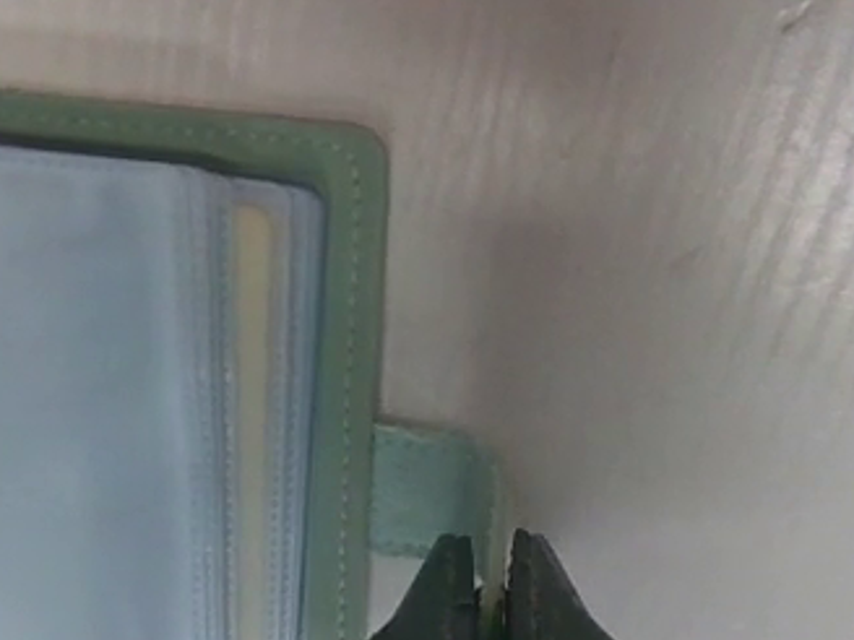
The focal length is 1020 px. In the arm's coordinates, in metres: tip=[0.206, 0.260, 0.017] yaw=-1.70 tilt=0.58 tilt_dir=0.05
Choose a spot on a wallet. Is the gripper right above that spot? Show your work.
Wallet: at (82, 482)
Where the gripper would land: (493, 524)
Offset right in the picture ≈ -0.062 m
Offset up in the picture ≈ 0.006 m
Picture right, in the arm's axes = (cos(yaw), sin(yaw)) = (cos(-1.70), sin(-1.70)) = (-0.129, -0.992)
Picture up, in the arm's axes = (-sin(yaw), cos(yaw)) = (0.992, -0.129)
Move = offset right * picture right + offset up * picture up = -0.062 * (-0.129, -0.992) + 0.006 * (0.992, -0.129) = (0.014, 0.061) m
New position = tip + move = (0.206, 0.260) + (0.014, 0.061) = (0.220, 0.321) m
Length of the move = sqrt(0.014^2 + 0.061^2) = 0.063 m
Lined up (within 0.02 m)? 0.063 >= 0.02, so no
